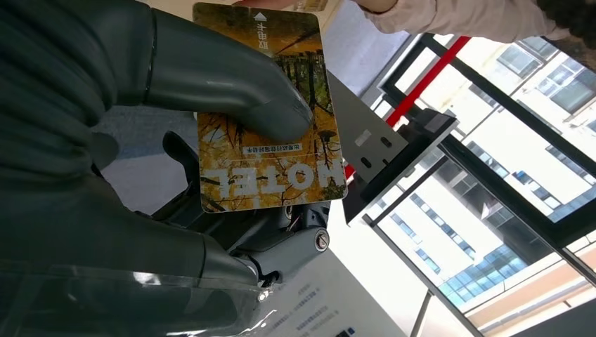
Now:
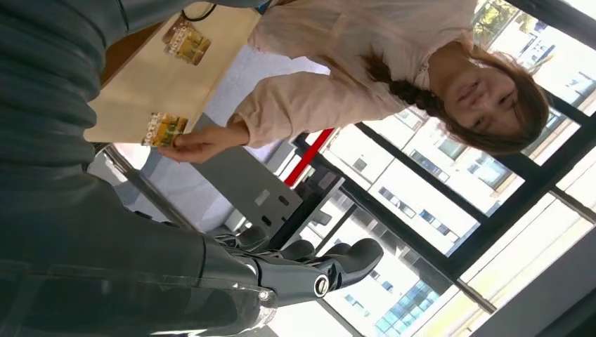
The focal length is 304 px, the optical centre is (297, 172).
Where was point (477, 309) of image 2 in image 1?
[583, 283]
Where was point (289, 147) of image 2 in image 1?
[378, 92]
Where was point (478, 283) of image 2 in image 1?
[588, 256]
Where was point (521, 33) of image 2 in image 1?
out of view
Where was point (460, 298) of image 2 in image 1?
[560, 268]
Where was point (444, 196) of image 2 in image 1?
[559, 154]
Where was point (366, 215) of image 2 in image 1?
[453, 170]
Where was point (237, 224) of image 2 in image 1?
hidden
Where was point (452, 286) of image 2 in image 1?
[553, 254]
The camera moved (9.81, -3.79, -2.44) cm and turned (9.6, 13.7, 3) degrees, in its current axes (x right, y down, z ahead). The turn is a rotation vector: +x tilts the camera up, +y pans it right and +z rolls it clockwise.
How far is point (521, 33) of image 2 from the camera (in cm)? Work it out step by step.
Match in image 1: out of view, so can't triangulate
Estimated depth ≈ 280.1 cm
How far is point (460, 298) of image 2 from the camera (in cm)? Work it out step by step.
Match in image 1: (560, 268)
Lens distortion: small
Without the rotation = (560, 268) rotated by (-9.6, -13.7, -3) degrees = (469, 296)
Disparity in x = 469 - 460 = 9 px, too small to triangulate
Estimated depth ≈ 344.6 cm
